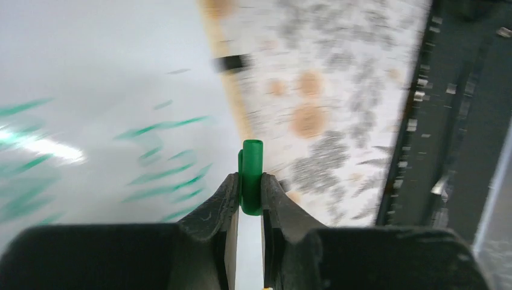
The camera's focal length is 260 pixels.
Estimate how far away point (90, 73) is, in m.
0.180
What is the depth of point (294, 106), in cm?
30.5
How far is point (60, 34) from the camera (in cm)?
16.9
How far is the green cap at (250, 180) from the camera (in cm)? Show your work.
Real size ≈ 4.1 cm
Edge pixels: (250, 139), (250, 215)
Apparent size = 215 − 139 = 76 px
Depth = focal length × real size ÷ apparent size = 260 × 4.1 ÷ 76 = 14.0 cm
